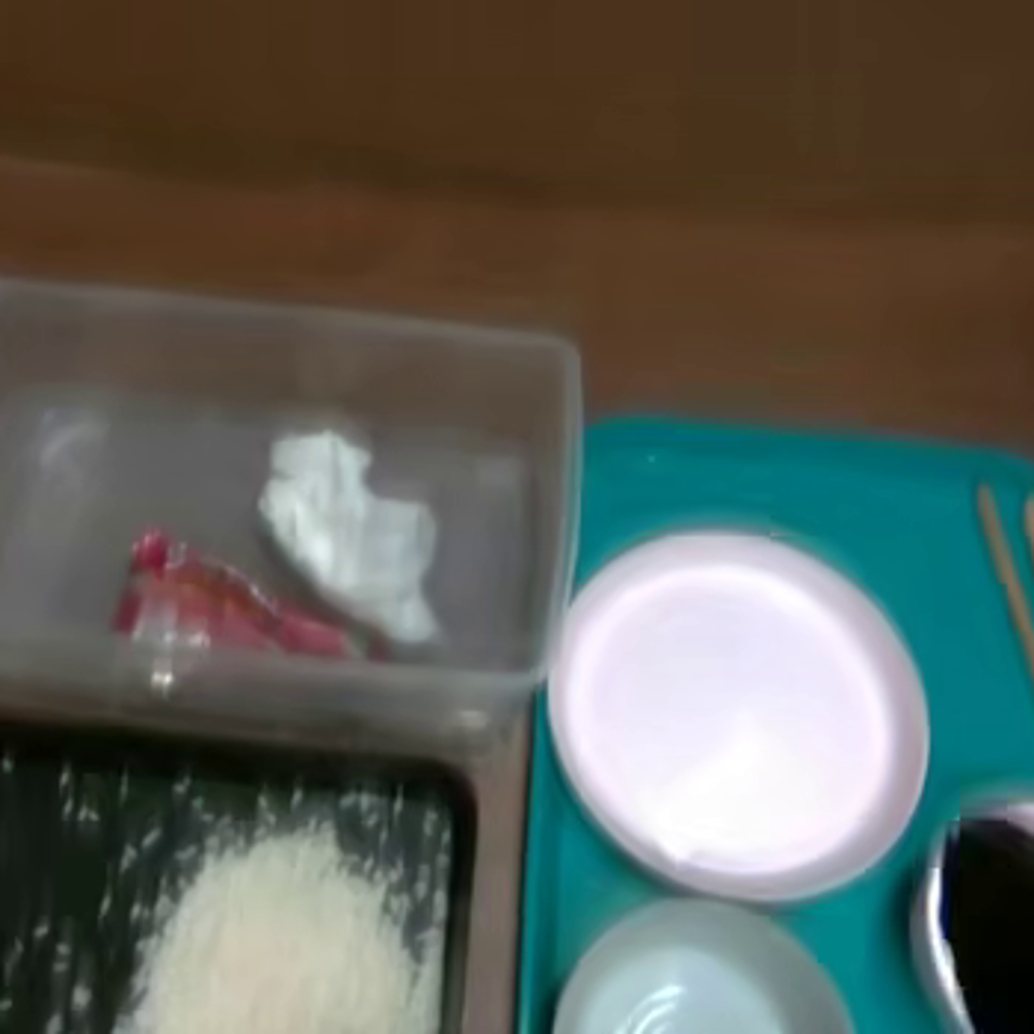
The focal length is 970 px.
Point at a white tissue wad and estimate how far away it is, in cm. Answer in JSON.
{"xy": [351, 534], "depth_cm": 47.5}
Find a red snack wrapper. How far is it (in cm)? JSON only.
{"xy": [194, 602], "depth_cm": 46.8}
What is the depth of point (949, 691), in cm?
49.8
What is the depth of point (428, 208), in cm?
66.7
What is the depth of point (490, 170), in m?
0.67
